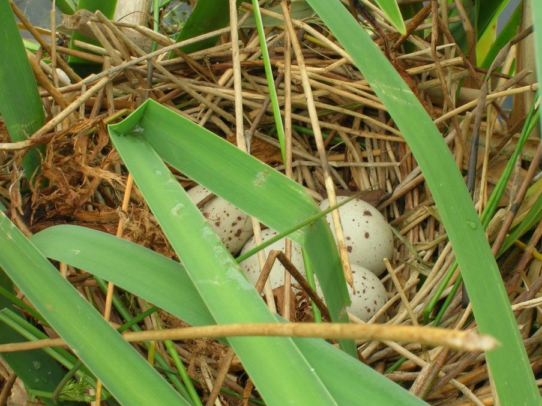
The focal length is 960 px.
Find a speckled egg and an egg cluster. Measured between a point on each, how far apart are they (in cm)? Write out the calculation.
Speckled egg: at (364, 233), depth ≈ 46.4 cm
Egg cluster: at (355, 233), depth ≈ 46.5 cm
Offset in the image plane ≈ 0.4 cm
Depth offset = 46.5 − 46.4 = 0.1 cm
Straight-line distance = √(offset in the image plane² + depth offset²) = √(0.4² + 0.1²) = 0.4 cm
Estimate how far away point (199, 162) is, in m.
0.281
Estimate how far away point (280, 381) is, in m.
0.241
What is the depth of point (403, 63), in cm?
47.1
